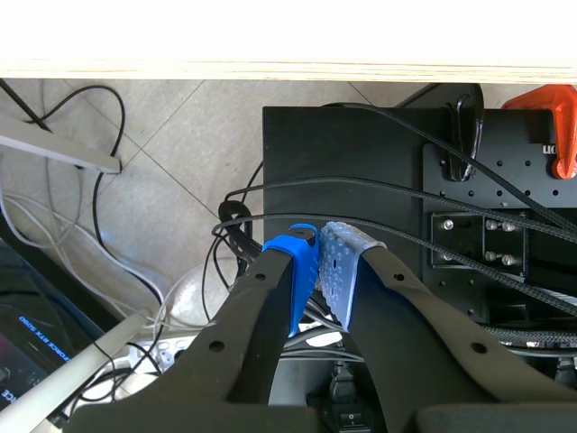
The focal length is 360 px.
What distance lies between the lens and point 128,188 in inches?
33.57

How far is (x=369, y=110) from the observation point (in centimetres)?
35.9

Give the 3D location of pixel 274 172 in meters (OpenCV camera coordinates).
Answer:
(-0.017, -0.051, 0.358)

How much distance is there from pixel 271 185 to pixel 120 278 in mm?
674

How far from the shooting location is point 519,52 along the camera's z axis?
0.410ft

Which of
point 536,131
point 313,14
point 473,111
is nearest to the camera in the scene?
point 313,14

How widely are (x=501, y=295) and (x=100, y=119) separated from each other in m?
0.886

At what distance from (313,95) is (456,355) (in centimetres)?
87.4

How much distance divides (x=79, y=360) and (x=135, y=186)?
1.446ft

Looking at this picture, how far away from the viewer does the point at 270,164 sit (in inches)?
14.10

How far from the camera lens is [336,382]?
1.115ft

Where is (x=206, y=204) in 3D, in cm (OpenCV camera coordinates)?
(-20.6, -4.8, 86.7)

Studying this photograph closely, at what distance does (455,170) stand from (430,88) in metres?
0.104

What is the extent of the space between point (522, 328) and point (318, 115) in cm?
27.7

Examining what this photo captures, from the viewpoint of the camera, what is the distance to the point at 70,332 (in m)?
0.768

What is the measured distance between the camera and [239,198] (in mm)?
862

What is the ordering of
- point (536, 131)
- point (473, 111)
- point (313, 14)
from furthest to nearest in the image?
1. point (536, 131)
2. point (473, 111)
3. point (313, 14)

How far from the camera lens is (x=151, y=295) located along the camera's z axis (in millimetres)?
871

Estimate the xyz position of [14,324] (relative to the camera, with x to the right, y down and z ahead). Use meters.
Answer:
(-0.588, 0.214, 0.747)

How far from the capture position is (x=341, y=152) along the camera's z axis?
35.9cm

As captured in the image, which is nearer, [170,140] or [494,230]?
[494,230]

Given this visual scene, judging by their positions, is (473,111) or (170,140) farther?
(170,140)

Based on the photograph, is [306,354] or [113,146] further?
[113,146]
